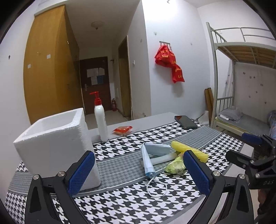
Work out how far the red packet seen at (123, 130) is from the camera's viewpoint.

0.458 m, roughly.

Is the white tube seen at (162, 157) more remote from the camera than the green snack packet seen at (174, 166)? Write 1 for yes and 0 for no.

1

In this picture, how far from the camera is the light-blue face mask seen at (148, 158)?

Maybe 0.238 m.

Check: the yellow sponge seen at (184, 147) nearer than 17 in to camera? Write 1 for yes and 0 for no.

1

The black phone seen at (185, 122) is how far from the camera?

It's 0.509 m away.

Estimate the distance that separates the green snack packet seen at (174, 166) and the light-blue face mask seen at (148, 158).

They're about 0.068 m apart.

